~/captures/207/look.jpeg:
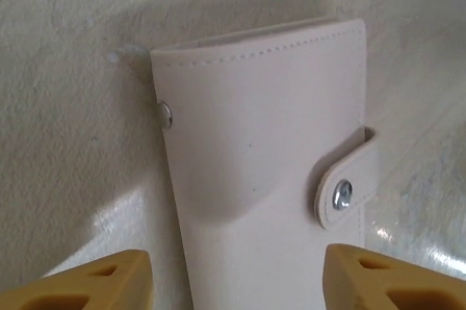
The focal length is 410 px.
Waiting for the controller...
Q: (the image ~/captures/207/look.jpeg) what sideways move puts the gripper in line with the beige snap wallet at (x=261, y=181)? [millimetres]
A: The lateral move that lines the hand up with the beige snap wallet at (x=261, y=181) is 7 millimeters to the right.
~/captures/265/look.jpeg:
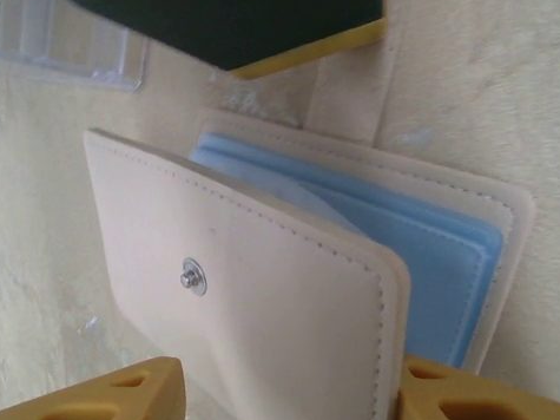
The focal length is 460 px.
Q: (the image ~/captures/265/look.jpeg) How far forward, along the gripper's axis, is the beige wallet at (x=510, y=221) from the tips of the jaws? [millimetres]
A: Depth-wise, along the approach, the beige wallet at (x=510, y=221) lies in front of the fingers by 21 millimeters.
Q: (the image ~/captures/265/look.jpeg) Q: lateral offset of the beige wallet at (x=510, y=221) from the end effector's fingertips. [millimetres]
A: I need to move sideways to line up with the beige wallet at (x=510, y=221), and the move is 53 millimeters to the right.
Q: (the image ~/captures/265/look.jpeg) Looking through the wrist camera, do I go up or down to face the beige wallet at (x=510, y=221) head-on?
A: In my own camera frame, to point at the beige wallet at (x=510, y=221) I have to go up.
